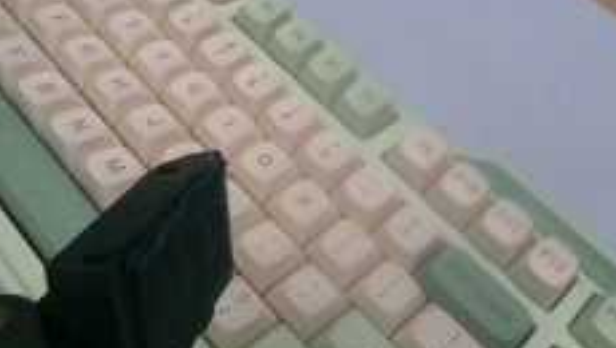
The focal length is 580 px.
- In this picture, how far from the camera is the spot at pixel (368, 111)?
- 21 centimetres
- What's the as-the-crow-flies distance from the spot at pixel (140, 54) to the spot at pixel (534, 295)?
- 16 centimetres
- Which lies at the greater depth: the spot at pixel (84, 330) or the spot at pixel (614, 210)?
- The spot at pixel (614, 210)
